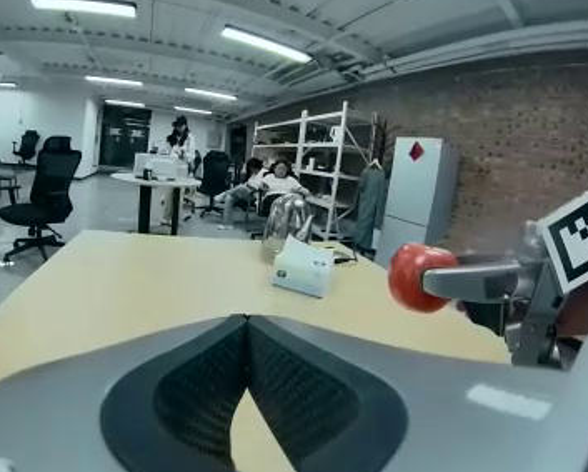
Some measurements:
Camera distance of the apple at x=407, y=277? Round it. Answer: roughly 0.3 m
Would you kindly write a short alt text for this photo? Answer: A gripper's view of a pale tabletop in a room with office chairs, white shelving and a brick wall.
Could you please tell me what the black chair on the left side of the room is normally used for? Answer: It is normally used for sitting on, such as while working at a desk.
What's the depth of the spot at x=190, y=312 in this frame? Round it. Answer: roughly 0.4 m
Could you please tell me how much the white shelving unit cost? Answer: Sorry, I can't tell its price from a photo.
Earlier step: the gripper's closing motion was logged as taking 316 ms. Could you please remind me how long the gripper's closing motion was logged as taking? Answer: It was logged as 316 ms.
